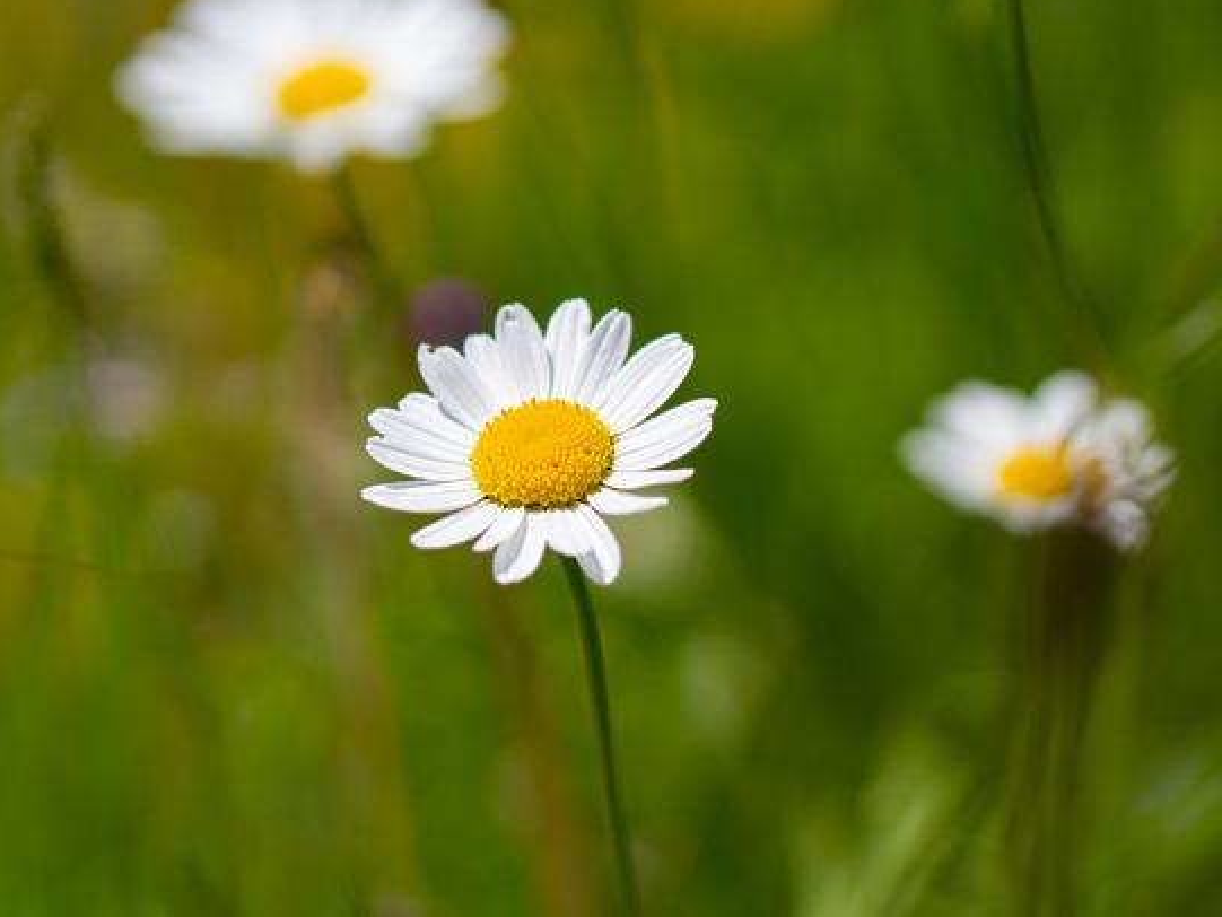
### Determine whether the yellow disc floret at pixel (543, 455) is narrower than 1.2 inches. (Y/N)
Y

